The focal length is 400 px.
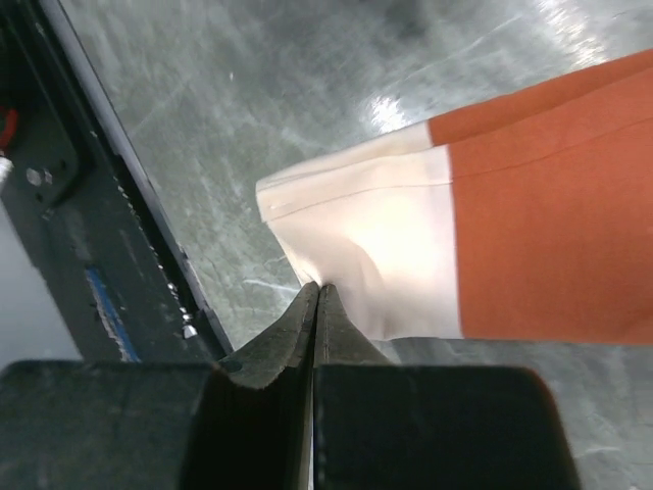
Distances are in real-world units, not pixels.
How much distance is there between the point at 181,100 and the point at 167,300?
0.370 feet

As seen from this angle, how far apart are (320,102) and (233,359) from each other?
4.71 inches

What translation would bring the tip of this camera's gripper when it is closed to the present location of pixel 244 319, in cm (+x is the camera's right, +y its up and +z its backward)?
(-4.2, -2.1, -6.1)

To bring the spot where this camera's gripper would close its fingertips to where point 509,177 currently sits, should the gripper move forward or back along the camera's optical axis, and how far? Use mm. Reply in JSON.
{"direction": "back", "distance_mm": 23}

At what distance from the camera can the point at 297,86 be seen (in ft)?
0.555

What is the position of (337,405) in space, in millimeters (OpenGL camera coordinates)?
(0, -13, -31)

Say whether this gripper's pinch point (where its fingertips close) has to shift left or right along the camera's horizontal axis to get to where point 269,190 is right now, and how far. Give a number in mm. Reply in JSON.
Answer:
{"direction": "left", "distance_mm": 20}

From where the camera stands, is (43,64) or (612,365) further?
(43,64)

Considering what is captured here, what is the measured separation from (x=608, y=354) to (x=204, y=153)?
19.0 centimetres

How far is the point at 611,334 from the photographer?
0.122m

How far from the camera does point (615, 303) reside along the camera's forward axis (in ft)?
0.390

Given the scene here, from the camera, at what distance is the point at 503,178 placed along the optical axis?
0.416 ft

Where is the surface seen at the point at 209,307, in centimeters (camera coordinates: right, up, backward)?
(-6.9, -3.6, -22.3)

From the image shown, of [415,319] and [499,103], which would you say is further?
[415,319]

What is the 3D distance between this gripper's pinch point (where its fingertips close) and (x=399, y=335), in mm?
36

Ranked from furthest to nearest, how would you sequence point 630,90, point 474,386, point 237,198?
point 237,198
point 630,90
point 474,386

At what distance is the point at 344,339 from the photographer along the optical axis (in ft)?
0.299

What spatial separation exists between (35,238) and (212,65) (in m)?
0.201

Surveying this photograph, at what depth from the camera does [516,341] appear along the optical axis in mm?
146

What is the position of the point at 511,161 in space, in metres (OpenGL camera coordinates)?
(0.056, 0.025, -0.125)

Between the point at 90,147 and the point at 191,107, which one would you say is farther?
the point at 90,147

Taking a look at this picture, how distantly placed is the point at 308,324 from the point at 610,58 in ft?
0.384

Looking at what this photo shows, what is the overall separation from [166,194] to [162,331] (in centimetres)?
8.4

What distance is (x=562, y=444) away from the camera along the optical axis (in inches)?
1.17

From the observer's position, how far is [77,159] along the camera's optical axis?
0.238 m

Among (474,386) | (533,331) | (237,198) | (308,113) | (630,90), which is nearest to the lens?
(474,386)

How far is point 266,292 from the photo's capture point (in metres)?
0.199
